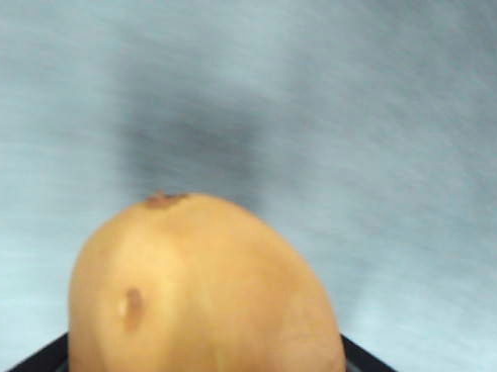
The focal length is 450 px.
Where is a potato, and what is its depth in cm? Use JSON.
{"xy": [208, 344], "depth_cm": 7.3}
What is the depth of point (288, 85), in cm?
13.6
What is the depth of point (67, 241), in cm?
16.1
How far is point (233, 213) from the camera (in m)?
0.092
